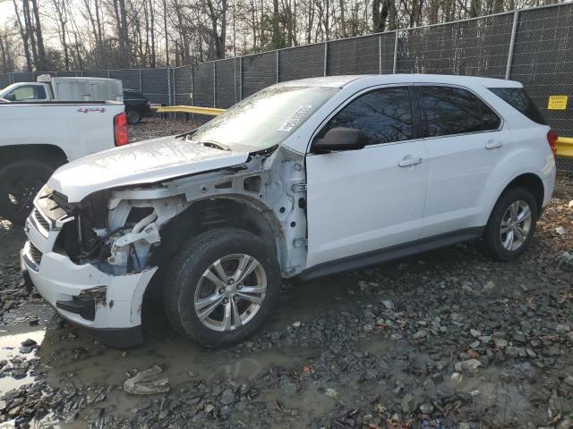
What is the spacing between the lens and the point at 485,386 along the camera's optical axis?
2.77 meters

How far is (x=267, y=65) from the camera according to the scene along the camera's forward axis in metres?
14.3

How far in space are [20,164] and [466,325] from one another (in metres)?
4.98

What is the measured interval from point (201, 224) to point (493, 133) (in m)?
2.84

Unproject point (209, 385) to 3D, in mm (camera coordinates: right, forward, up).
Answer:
(-468, 2760, -1037)

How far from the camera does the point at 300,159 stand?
10.6 ft

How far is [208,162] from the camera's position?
294cm

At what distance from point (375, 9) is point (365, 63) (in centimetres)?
807

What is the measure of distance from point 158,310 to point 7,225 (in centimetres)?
341

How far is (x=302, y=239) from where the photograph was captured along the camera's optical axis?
334cm

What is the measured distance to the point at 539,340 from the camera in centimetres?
326

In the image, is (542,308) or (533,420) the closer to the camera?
(533,420)

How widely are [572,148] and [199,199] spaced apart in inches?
231

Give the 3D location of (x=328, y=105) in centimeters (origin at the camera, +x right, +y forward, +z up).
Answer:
(31, 342, 81)

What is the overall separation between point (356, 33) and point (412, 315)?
54.8 feet

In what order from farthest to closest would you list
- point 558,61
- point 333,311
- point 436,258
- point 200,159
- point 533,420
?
point 558,61 → point 436,258 → point 333,311 → point 200,159 → point 533,420

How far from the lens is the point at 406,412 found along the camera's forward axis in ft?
8.36

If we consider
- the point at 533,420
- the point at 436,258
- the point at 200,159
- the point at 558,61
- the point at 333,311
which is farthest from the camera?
the point at 558,61

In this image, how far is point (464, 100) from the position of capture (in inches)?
163

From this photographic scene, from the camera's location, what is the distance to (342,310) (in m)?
3.67

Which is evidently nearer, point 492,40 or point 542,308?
point 542,308

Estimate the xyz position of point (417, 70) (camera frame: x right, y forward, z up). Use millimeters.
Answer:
(2689, 9359, 2965)

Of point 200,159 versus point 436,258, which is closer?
point 200,159
